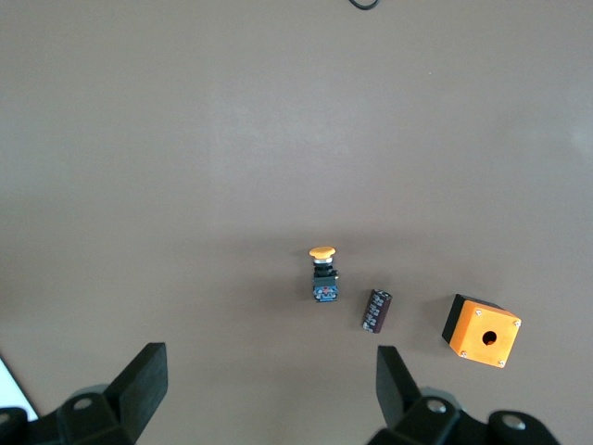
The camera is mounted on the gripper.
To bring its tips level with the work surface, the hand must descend 0.40 m.
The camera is 0.55 m above the work surface.
